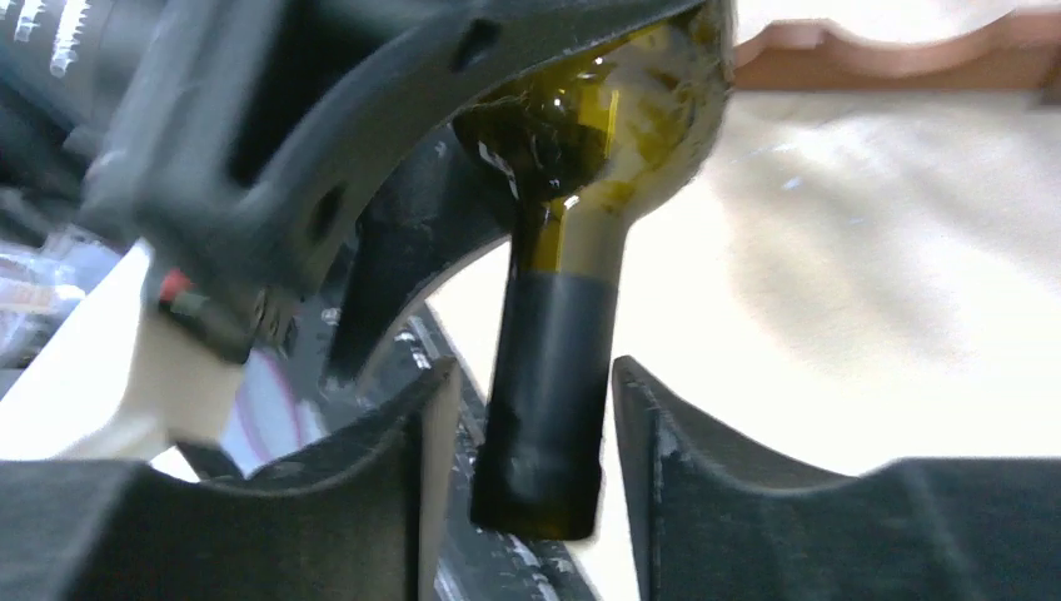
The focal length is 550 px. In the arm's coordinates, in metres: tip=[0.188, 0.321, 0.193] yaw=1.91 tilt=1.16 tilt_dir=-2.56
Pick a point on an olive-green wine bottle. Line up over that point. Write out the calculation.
Olive-green wine bottle: pixel (594, 132)
Going straight down, the gripper lands at: (534, 365)
Offset right in the picture ~ 0.031 m
Offset up in the picture ~ 0.048 m
Picture right, in the arm's axes = (cos(yaw), sin(yaw)) = (cos(1.91), sin(1.91)) = (-0.333, 0.943)
Picture up, in the arm's axes = (-sin(yaw), cos(yaw)) = (-0.943, -0.333)
Move = offset right * picture right + offset up * picture up = 0.031 * (-0.333, 0.943) + 0.048 * (-0.943, -0.333) = (-0.056, 0.013) m
Target = tip + move = (0.188, 0.321) + (-0.056, 0.013) = (0.132, 0.334) m
Length of the move = sqrt((-0.056)**2 + 0.013**2) = 0.057 m
Lined up before moving (within 0.02 m)? 0.057 >= 0.02, so no
